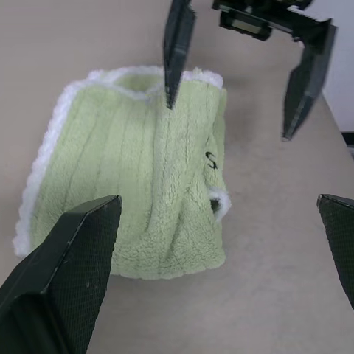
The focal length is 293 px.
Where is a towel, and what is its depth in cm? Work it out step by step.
Location: (134, 192)
Edge pixels: (36, 158), (223, 179)
Size in the image = sqrt((223 - 36)^2 + (179 - 158)^2) = 188 px
Physical size: about 12.9 cm
Distance from the camera = focal length * physical size / size in the image = 293 * 12.9 / 188 = 20.1 cm
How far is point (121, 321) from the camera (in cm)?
15.4
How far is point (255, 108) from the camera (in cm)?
25.1
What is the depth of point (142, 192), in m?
0.18
